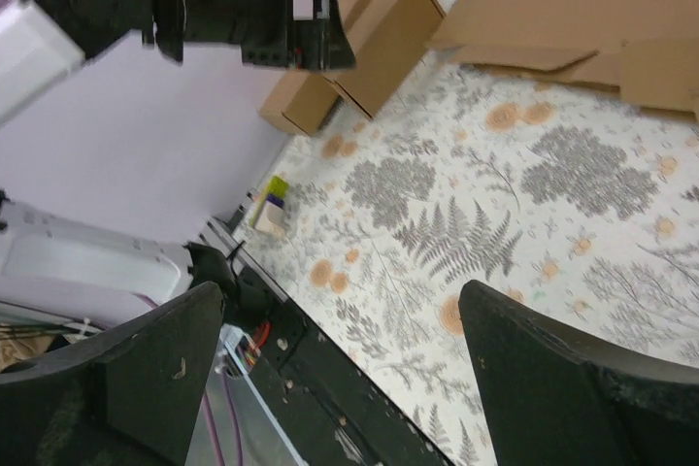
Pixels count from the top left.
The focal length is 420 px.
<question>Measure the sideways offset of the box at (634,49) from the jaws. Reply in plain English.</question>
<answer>Centering the tool tip on the box at (634,49) calls for a sideways translation of 9 in to the right.</answer>
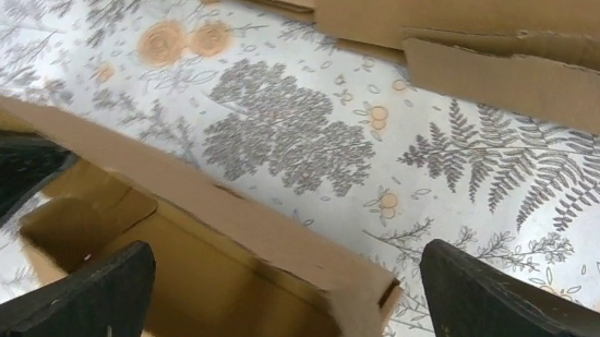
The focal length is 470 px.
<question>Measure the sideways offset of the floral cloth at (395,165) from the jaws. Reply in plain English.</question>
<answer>Centering the tool tip on the floral cloth at (395,165) calls for a sideways translation of 3 in to the right.</answer>
